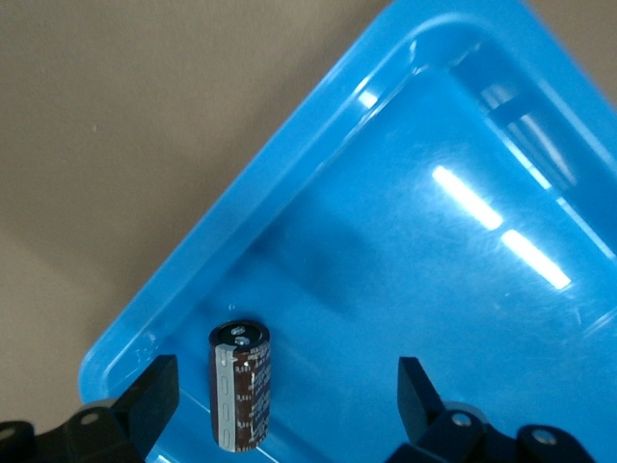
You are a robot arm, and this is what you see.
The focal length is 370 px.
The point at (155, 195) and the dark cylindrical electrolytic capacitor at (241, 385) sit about 10.2 cm from each other.
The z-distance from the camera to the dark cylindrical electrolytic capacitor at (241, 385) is 17.9 cm.
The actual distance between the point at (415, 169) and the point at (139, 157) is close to 13.2 cm.
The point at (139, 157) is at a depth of 18.1 cm.
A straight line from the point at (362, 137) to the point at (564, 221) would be 10.4 cm long.
